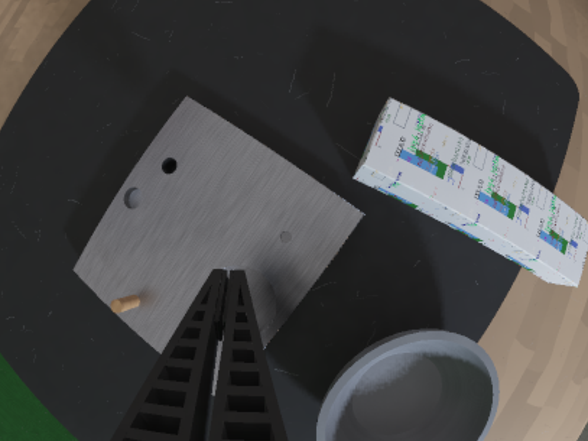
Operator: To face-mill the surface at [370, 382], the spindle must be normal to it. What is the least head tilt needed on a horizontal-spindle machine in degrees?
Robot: 89 deg.
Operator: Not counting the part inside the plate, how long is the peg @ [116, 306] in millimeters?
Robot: 21mm.
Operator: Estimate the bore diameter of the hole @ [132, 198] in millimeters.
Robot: 14mm.
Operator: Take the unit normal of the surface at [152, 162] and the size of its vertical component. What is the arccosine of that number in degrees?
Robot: 0 deg.
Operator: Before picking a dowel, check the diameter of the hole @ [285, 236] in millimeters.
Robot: 6mm.
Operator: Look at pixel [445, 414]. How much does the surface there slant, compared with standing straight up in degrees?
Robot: 41 deg.
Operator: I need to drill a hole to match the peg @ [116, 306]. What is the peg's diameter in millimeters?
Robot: 8mm.
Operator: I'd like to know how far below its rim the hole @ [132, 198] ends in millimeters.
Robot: 7mm.
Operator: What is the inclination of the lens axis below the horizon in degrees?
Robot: 85 deg.
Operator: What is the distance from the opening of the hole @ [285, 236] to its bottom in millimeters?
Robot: 6mm.
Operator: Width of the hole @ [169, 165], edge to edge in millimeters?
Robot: 10mm.
